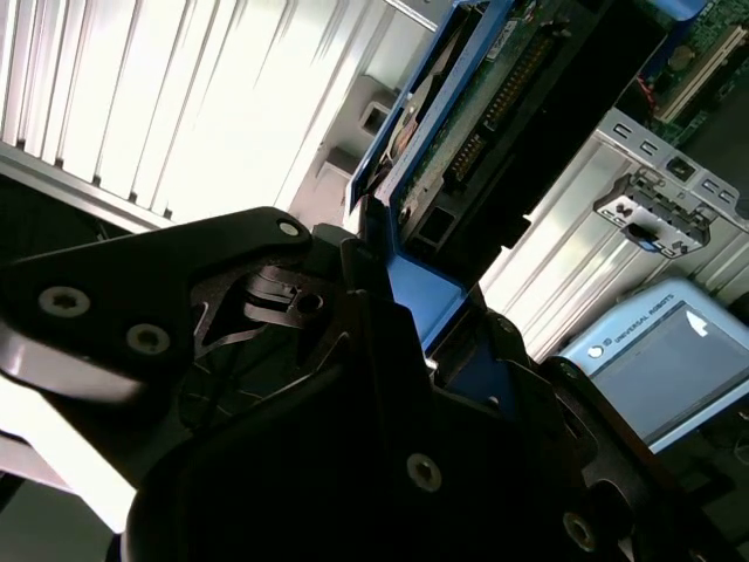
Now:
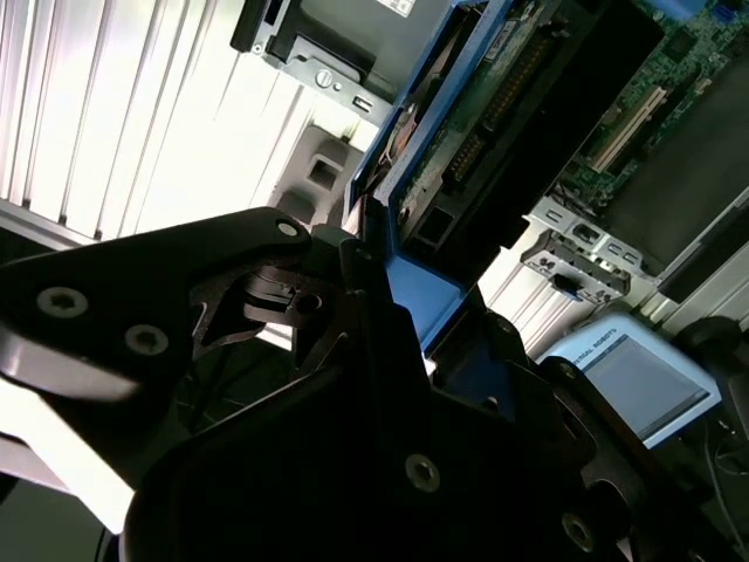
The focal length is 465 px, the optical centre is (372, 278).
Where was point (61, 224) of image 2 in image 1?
[95, 184]
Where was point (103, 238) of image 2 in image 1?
[137, 202]
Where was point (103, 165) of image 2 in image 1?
[140, 122]
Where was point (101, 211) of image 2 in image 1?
[136, 174]
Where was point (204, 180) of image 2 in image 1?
[246, 138]
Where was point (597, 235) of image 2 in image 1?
[692, 170]
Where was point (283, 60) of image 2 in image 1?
out of view
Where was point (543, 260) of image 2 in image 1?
[620, 207]
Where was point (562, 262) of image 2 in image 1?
[640, 209]
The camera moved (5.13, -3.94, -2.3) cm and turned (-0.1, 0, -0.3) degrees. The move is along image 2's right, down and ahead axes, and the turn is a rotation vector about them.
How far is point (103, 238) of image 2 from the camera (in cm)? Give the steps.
In image 1: (137, 202)
Lens distortion: small
Corrected for the turn = (137, 202) rotated by (0.1, 0, 0.3) degrees = (137, 200)
Parallax in y = 200 - 238 = -38 px
Pixels from centre = 200 - 278 = -78 px
Depth = (focal length × move down - pixels from centre × move ahead) / parallax = (465 × (-3.94) - (-78) × (-2.3)) / (-38) = (-1832.1 - 179.4) / (-38) = -2011.5 / (-38) = 52.9 cm
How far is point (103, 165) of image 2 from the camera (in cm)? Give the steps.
In image 1: (140, 122)
Lens distortion: small
Corrected for the turn = (140, 122) rotated by (0.1, 0, 0.3) degrees = (141, 120)
Parallax in y = 120 - 165 = -45 px
Pixels from centre = 120 - 278 = -158 px
Depth = (focal length × move down - pixels from centre × move ahead) / parallax = (465 × (-3.94) - (-158) × (-2.3)) / (-45) = (-1832.1 - 363.4) / (-45) = -2195.5 / (-45) = 48.8 cm
